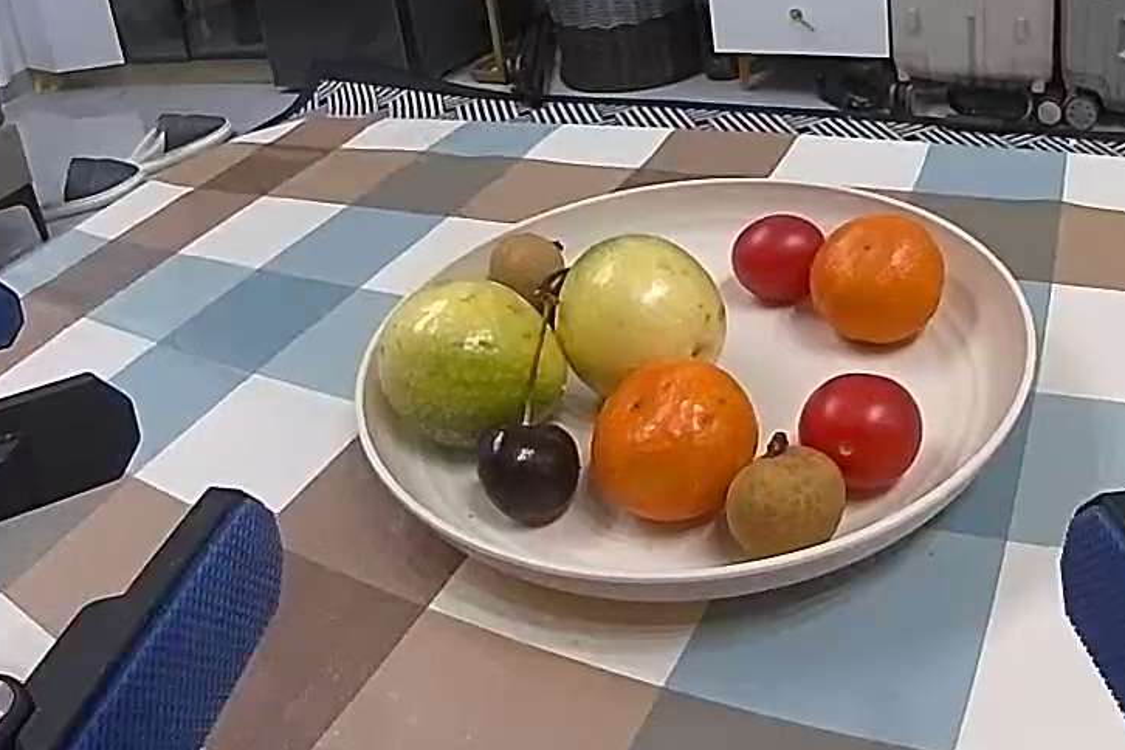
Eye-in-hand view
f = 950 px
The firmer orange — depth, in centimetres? Around 21.9 cm.
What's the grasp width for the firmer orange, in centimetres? Probably around 3.9 cm.
